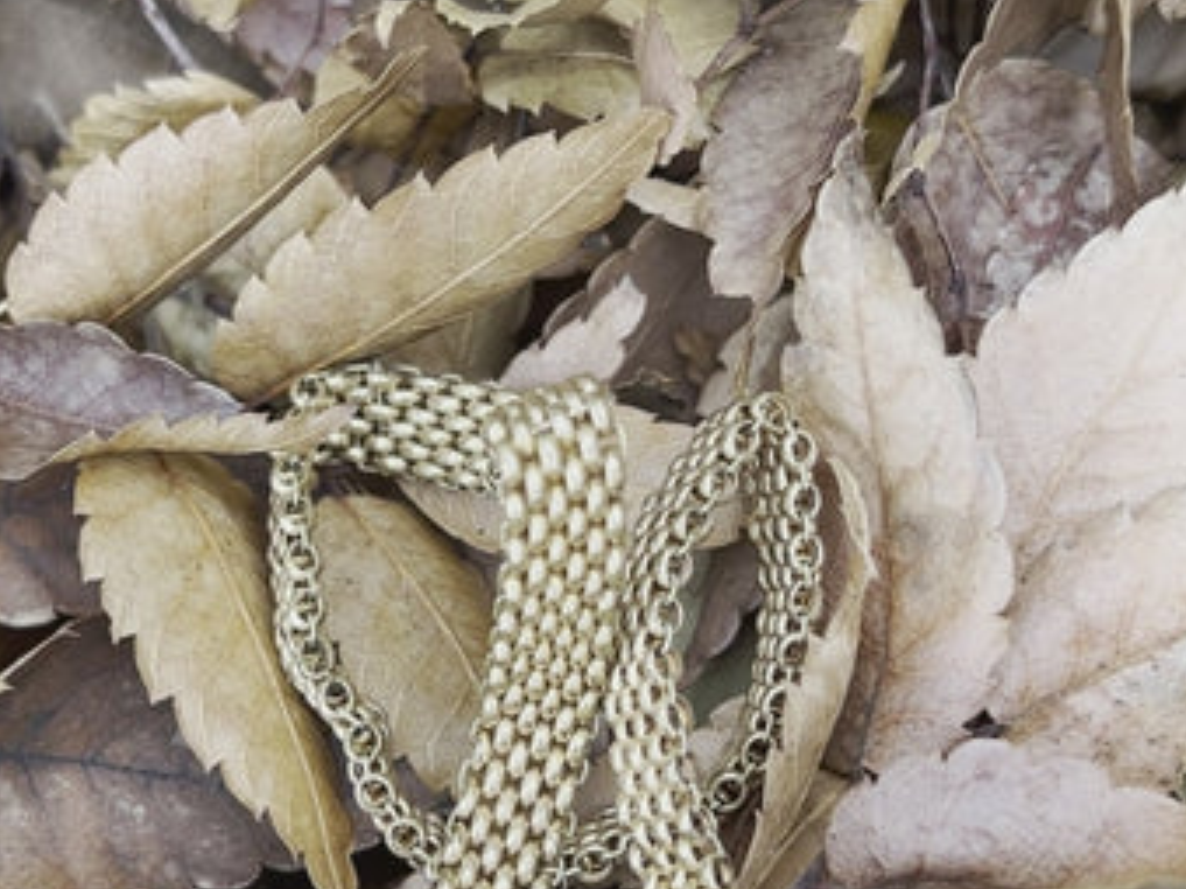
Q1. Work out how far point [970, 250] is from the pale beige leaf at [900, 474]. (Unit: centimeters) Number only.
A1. 3.0

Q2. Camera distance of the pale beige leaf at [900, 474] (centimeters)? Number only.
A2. 31.2

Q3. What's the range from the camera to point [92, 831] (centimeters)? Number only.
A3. 32.3

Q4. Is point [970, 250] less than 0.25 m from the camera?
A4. No

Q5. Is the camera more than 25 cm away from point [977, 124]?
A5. Yes

